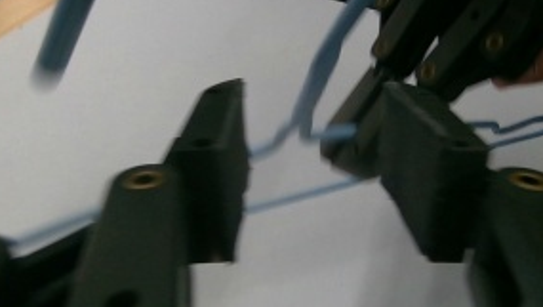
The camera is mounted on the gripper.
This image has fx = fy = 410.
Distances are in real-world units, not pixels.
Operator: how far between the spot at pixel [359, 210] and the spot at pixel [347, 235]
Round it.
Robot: approx. 2 centimetres
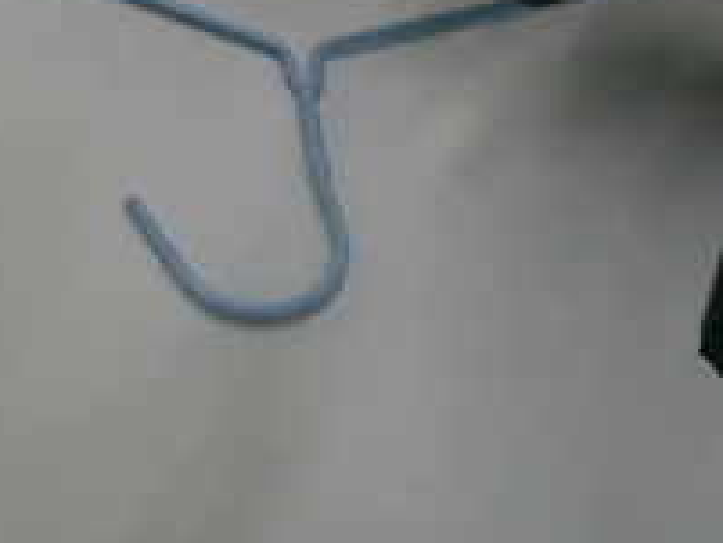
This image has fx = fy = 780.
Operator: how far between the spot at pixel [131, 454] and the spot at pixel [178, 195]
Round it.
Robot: approx. 7 centimetres
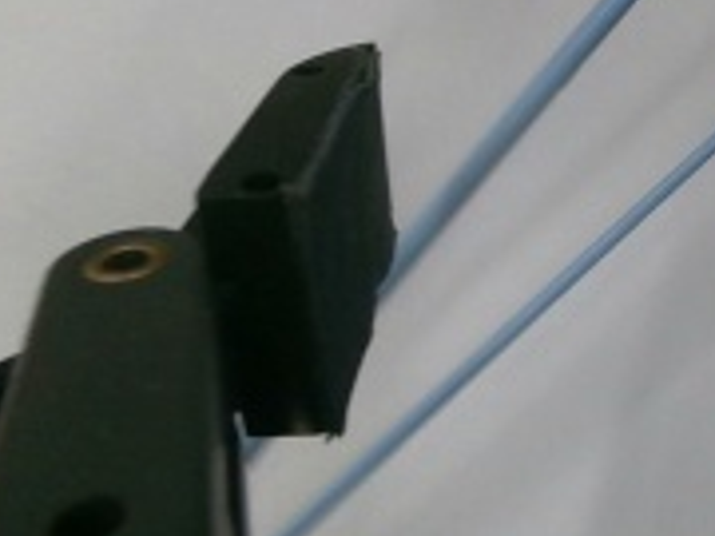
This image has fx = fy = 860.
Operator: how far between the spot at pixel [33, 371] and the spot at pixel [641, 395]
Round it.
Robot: approx. 19 centimetres
